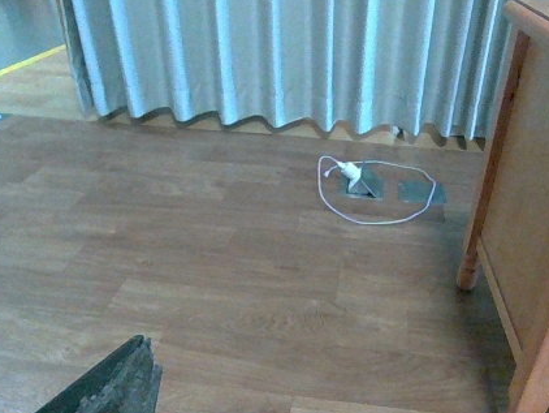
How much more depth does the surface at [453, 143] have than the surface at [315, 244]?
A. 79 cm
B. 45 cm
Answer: B.
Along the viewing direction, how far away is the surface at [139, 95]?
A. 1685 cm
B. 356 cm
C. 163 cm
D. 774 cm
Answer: C.
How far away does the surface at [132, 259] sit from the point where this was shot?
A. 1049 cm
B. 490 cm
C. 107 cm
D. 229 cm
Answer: C.
